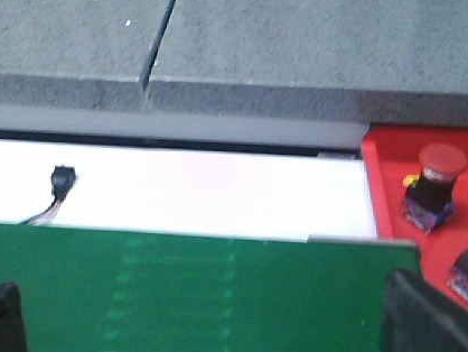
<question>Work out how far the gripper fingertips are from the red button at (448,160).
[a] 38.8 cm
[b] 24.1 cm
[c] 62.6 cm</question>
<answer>[a] 38.8 cm</answer>
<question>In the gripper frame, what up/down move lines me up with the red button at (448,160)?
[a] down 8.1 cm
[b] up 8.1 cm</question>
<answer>[a] down 8.1 cm</answer>
